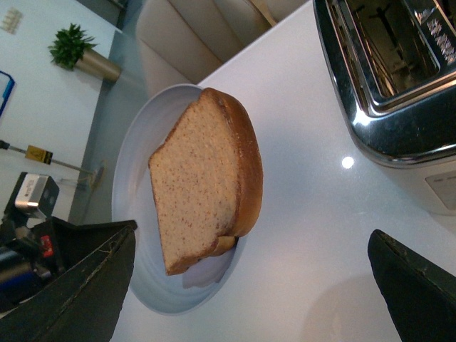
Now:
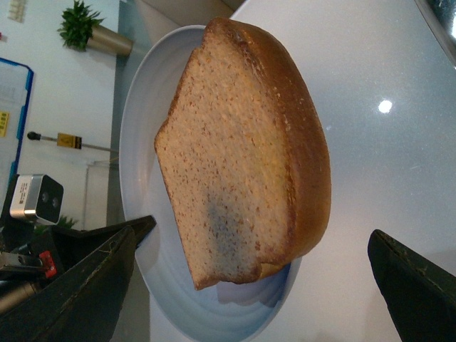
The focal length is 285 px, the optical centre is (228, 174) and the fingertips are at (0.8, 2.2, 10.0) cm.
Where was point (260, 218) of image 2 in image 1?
[220, 208]
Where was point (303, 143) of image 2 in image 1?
[248, 164]
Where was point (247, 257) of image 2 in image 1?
[210, 235]
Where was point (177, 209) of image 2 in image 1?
[160, 212]
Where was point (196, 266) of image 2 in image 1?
[170, 254]
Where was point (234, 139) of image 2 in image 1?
[210, 160]
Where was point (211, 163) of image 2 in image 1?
[194, 175]
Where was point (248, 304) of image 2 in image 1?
[206, 285]
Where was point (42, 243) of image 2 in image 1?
[44, 228]
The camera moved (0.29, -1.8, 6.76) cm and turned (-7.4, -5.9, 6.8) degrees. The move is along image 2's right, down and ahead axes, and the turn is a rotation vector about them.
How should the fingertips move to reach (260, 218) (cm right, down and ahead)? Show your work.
Match in image 1: (220, 208)
Lens distortion: small
With the camera's turn undone = (220, 208) rotated by (7.4, 5.9, -6.8) degrees = (251, 170)
Shift in y = 170 - 218 = -48 px
Pixels from centre = 170 - 174 = -4 px
Depth = (focal length * move down - pixels from centre * move ahead) / shift = (285 * (-1.8) - (-4) * 6.76) / (-48) = (-513 - (-27.04)) / (-48) = -485.96 / (-48) = 10.1 cm
Right of the camera = (x - centre x) * depth / focal length = (260 - 228) * 10.1 / 285 = 1.1 cm
Down from the camera = (y - centre y) * depth / focal length = (218 - 174) * 10.1 / 285 = 1.6 cm
Offset = (right, down, depth) - fingertips = (1.1, 1.6, 10.1) - (0.8, 2.2, 10.0) = (0.3, -0.6, 0.1) cm
Between the fingers? yes
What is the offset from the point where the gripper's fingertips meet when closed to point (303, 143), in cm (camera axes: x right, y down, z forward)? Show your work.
Match in image 1: (248, 164)
Lens distortion: small
With the camera's turn undone = (248, 164) rotated by (7.4, 5.9, -6.8) degrees = (275, 122)
Shift in x = 275 - 303 = -28 px
Pixels from centre = 275 - 228 = 47 px
Depth = (focal length * move right - pixels from centre * move ahead) / shift = (285 * 0.29 - 47 * 6.76) / (-28) = (82.65 - 317.72) / (-28) = -235.07 / (-28) = 8.4 cm
Right of the camera = (x - centre x) * depth / focal length = (303 - 228) * 8.4 / 285 = 2.2 cm
Down from the camera = (y - centre y) * depth / focal length = (143 - 174) * 8.4 / 285 = -0.9 cm
Offset = (right, down, depth) - fingertips = (2.2, -0.9, 8.4) - (0.8, 2.2, 10.0) = (1.4, -3.1, -1.6) cm
Between the fingers? no
